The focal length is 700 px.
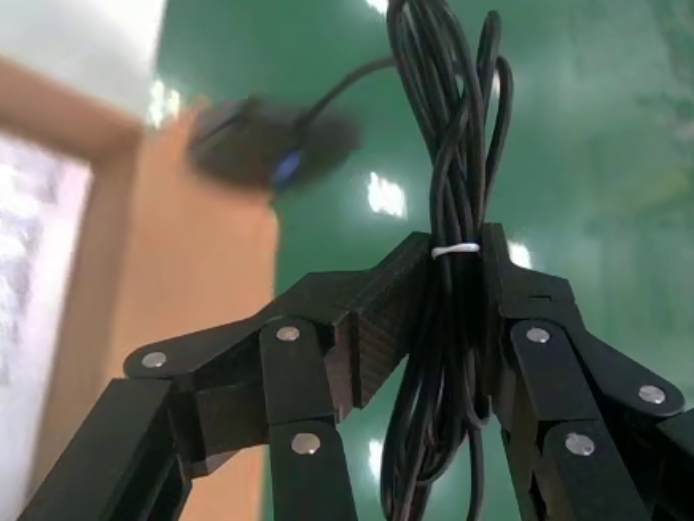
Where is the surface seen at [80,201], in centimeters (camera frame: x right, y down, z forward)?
(-14.8, -3.3, 40.4)

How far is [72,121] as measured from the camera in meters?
0.39

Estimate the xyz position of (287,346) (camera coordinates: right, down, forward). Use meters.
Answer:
(-0.009, 0.013, 0.112)

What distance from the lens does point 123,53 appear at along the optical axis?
17.89 inches

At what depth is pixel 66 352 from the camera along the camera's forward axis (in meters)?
0.37

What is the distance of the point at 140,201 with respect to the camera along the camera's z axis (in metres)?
0.37

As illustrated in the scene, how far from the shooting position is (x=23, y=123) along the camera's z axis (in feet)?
1.27

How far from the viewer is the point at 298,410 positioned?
0.318 ft

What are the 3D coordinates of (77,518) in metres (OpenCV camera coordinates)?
(-0.030, 0.029, 0.081)

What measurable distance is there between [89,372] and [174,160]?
122 millimetres

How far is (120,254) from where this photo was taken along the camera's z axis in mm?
365

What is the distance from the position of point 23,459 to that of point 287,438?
12.36 inches

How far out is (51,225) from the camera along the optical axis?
0.39 m

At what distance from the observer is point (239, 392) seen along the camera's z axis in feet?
0.37

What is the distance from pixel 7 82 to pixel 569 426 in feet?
1.16
